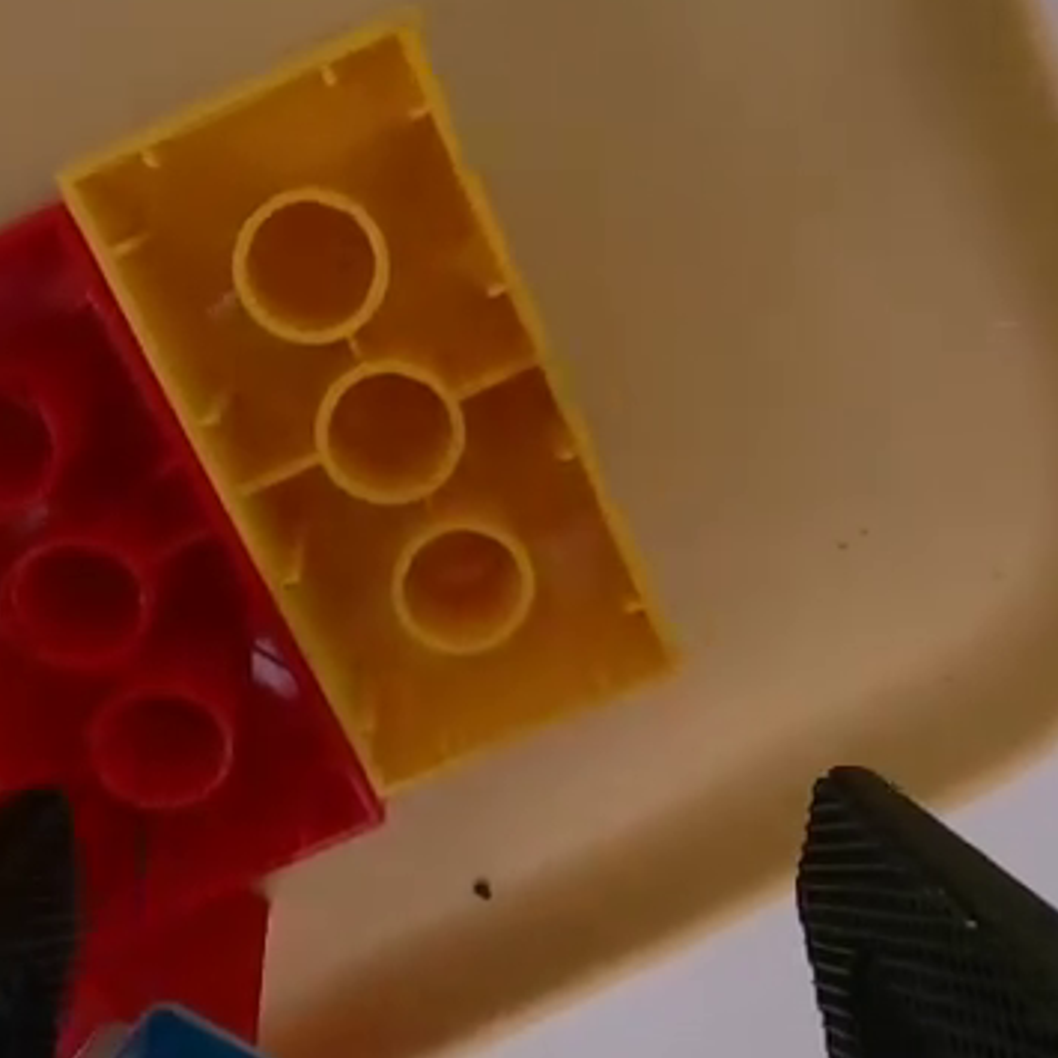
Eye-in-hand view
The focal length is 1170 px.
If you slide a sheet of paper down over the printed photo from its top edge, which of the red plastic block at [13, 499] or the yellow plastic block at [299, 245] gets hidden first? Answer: the yellow plastic block
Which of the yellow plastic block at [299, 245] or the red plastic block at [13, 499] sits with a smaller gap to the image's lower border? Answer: the red plastic block
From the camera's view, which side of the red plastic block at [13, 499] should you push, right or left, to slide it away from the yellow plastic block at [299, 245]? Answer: right
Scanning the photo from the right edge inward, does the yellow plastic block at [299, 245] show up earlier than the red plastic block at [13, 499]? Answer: yes
